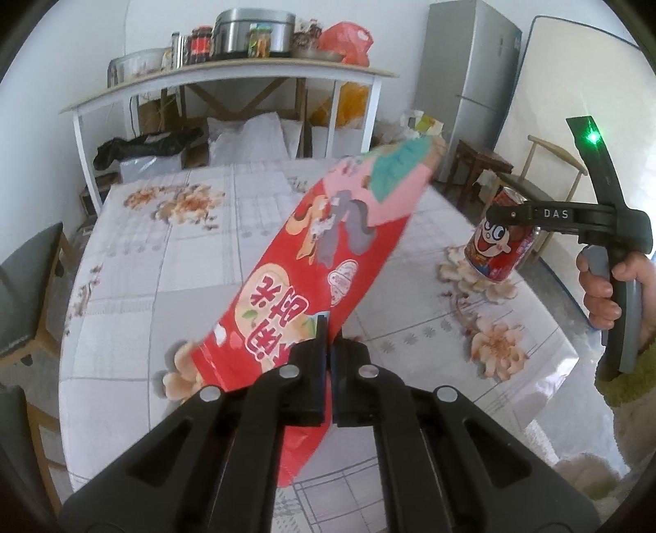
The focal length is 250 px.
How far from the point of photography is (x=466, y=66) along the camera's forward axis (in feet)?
3.72

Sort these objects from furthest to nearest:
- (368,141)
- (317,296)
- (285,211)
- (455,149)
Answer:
(455,149), (368,141), (285,211), (317,296)

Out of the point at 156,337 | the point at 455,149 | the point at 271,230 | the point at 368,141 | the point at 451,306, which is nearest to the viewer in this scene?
the point at 156,337

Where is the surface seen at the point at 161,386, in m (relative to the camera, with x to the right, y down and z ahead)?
(-0.132, 0.099, 0.148)

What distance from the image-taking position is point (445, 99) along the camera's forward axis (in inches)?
56.46

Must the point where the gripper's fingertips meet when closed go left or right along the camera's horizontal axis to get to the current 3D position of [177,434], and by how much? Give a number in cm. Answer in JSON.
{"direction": "left", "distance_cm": 4.2}

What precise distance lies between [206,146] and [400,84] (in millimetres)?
1663

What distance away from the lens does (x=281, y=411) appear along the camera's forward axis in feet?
0.21

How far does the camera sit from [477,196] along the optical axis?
1.65m

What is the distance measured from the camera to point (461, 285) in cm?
28.0

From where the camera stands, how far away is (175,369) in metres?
0.16

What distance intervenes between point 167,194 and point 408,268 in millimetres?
414

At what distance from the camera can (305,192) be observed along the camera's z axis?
0.41 m

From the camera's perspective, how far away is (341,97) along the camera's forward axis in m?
1.38

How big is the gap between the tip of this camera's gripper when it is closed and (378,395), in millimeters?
66

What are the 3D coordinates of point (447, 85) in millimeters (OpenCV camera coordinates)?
(872, -1305, 1370)

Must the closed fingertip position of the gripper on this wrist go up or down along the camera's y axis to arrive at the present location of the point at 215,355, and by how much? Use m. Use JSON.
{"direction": "down", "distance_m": 0.033}

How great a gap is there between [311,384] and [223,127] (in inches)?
53.11

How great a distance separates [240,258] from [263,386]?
0.732 feet

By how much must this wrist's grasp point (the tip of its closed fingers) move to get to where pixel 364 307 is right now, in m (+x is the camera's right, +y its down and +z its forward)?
(0.035, 0.009, 0.110)

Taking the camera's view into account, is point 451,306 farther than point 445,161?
No

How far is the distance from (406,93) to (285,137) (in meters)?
1.29

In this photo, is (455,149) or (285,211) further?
(455,149)

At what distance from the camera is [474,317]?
9.54 inches

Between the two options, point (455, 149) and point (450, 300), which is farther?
point (455, 149)

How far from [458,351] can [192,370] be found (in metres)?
0.24

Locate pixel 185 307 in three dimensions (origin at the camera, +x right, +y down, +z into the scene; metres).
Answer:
(-0.138, 0.044, 0.211)
